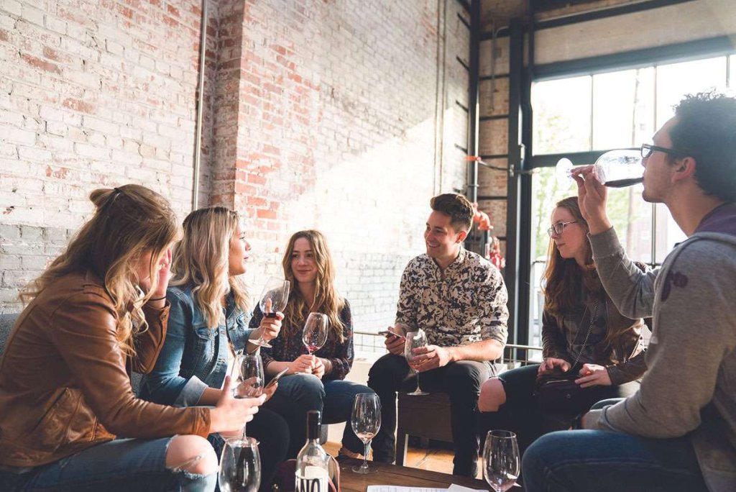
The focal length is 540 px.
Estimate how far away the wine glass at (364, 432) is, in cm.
168.3
